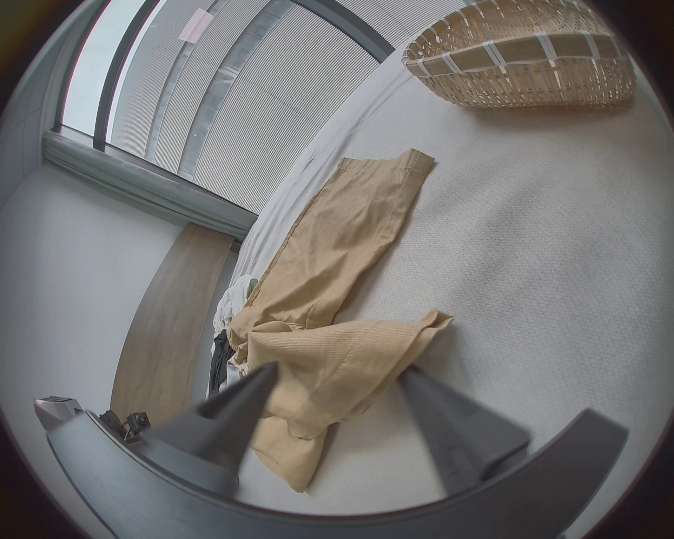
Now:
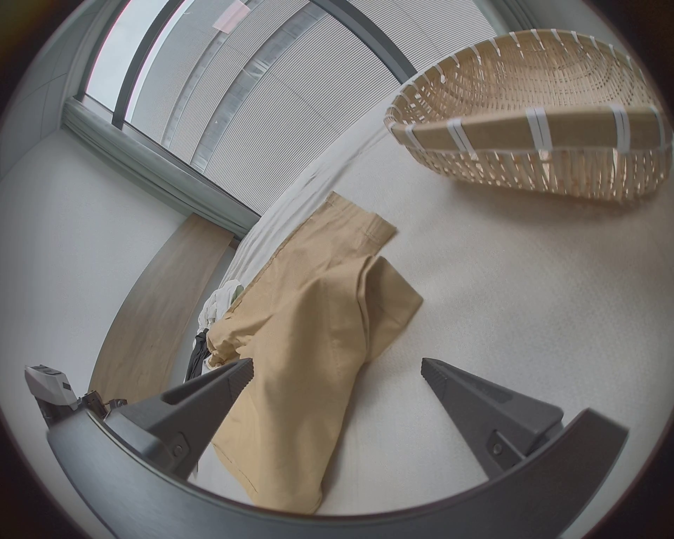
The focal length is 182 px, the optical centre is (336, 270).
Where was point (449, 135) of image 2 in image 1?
[485, 53]
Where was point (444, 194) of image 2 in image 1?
[471, 124]
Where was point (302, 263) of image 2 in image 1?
[332, 221]
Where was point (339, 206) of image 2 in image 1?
[355, 168]
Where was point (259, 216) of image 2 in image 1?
[257, 214]
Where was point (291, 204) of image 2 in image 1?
[294, 188]
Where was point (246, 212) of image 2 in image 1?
[243, 212]
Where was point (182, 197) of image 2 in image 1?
[175, 208]
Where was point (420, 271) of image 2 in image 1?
[477, 182]
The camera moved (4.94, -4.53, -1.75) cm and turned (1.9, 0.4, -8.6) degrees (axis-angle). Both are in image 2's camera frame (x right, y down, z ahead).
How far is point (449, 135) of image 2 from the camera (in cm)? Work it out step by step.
Same point in image 1: (485, 53)
Lens distortion: too large to triangulate
Estimated depth ≈ 6.2 cm
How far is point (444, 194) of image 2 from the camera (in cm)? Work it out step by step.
Same point in image 1: (471, 124)
Lens distortion: too large to triangulate
Estimated depth ≈ 13.9 cm
